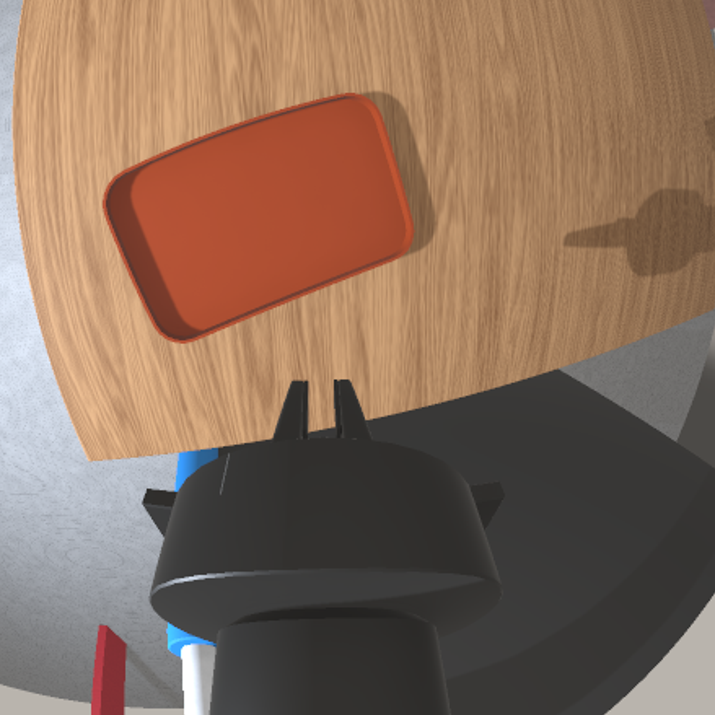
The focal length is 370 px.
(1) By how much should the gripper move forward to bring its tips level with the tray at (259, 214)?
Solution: Approx. 115 mm.
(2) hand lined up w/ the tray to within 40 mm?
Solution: No.
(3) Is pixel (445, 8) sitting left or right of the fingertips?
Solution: Right.
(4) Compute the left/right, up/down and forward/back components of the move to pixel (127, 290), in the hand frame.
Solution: 125 mm to the left, 5 mm up, 90 mm forward.
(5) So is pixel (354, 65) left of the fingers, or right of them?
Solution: Right.
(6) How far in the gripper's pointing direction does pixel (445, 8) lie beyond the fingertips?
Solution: Approx. 180 mm.
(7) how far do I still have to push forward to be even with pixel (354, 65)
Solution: Approx. 151 mm.
